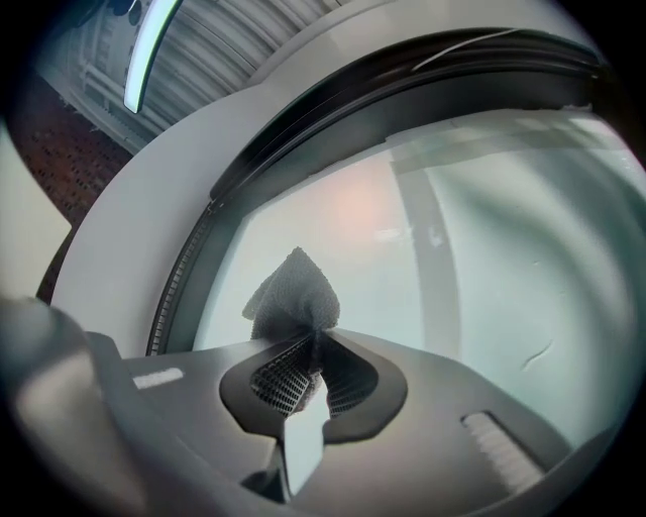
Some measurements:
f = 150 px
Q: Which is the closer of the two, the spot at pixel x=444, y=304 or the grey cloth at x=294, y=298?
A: The spot at pixel x=444, y=304
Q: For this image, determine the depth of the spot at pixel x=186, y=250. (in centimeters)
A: Approximately 27.4 centimeters
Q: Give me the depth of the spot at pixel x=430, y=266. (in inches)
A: Approximately 3.5 inches
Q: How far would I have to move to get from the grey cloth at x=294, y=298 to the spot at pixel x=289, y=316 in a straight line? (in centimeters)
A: Approximately 1.4 centimeters
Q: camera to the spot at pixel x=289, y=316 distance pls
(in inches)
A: Approximately 4.1 inches
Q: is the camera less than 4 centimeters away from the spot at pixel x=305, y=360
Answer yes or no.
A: No
